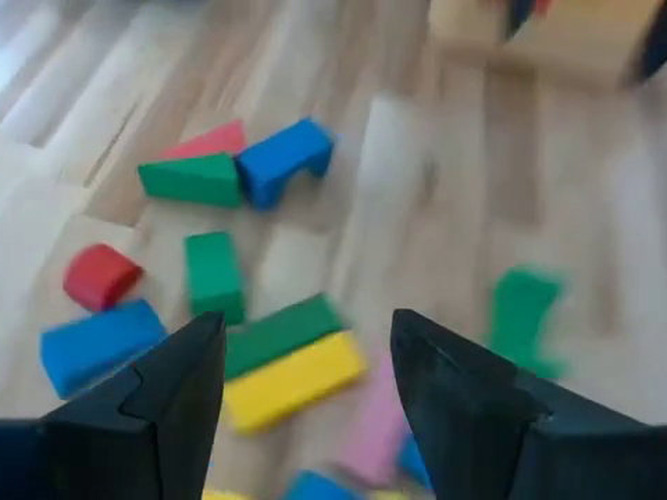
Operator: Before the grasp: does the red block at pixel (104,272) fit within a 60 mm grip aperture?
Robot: Yep
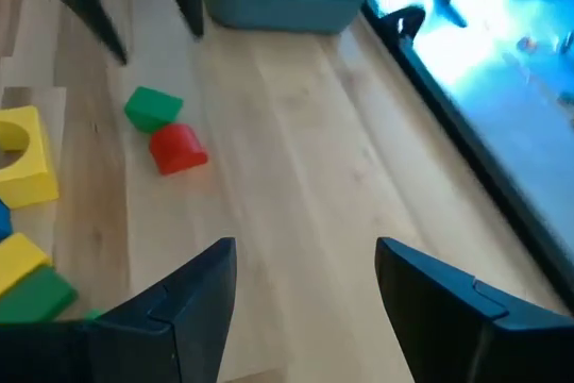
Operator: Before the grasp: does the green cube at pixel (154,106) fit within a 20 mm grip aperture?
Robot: Nope
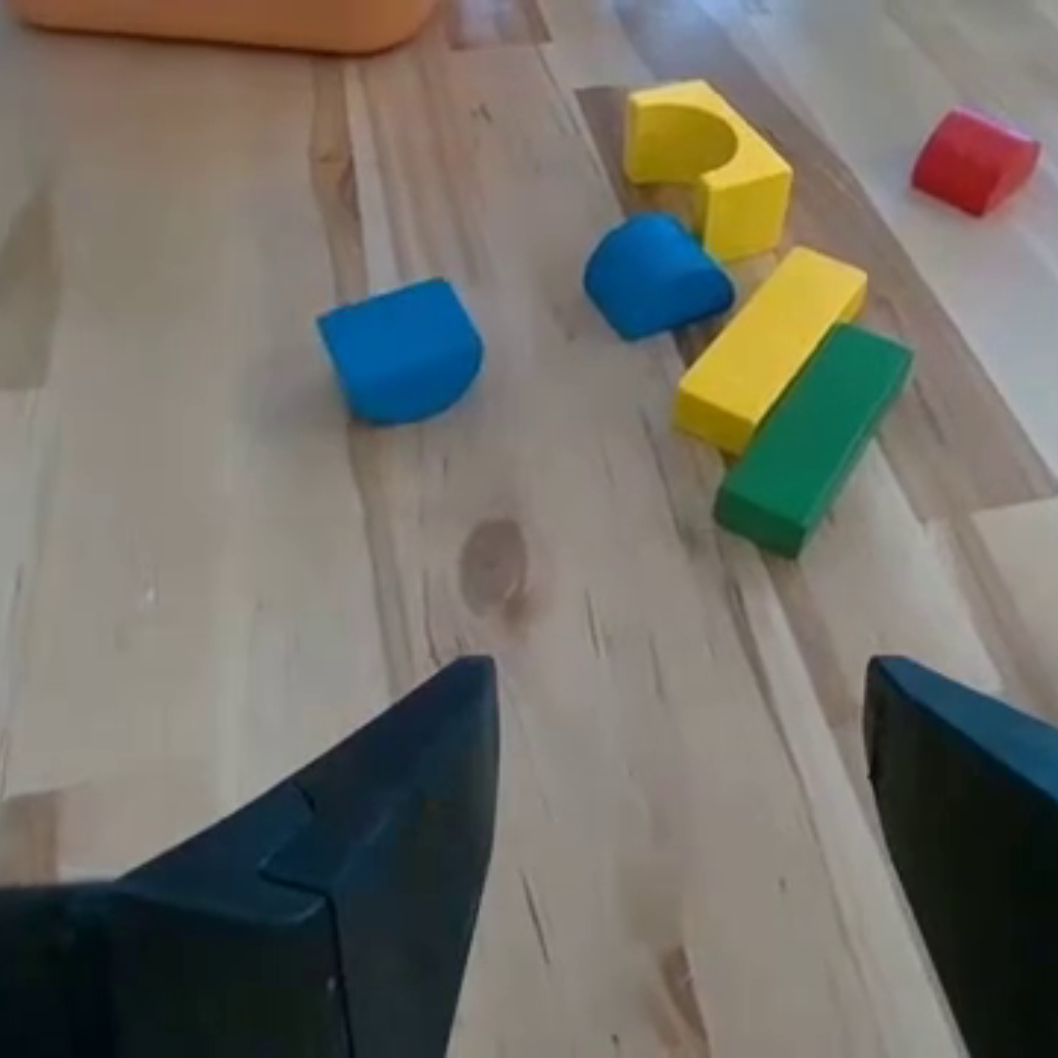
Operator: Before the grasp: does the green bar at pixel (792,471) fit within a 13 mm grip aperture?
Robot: Nope
